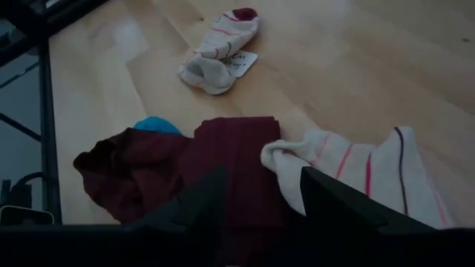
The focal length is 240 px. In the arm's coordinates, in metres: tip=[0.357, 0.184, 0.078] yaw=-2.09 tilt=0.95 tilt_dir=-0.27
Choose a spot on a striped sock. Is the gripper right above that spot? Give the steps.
Striped sock: pixel (349, 171)
Going straight down, the gripper lands at: (285, 208)
Error right in the picture ≈ 0.044 m
Error up in the picture ≈ 0.022 m
Picture right, in the arm's axes = (cos(yaw), sin(yaw)) = (cos(-2.09), sin(-2.09)) = (-0.496, -0.868)
Picture up, in the arm's axes = (-sin(yaw), cos(yaw)) = (0.868, -0.496)
Move = error right × picture right + error up × picture up = 0.044 × (-0.496, -0.868) + 0.022 × (0.868, -0.496) = (-0.003, -0.049) m
New position = tip + move = (0.357, 0.184) + (-0.003, -0.049) = (0.354, 0.135) m
Distance to move = √((-0.003)² + (-0.049)²) = 0.049 m
Lined up (within 0.02 m)? 0.049 ≥ 0.02, so no
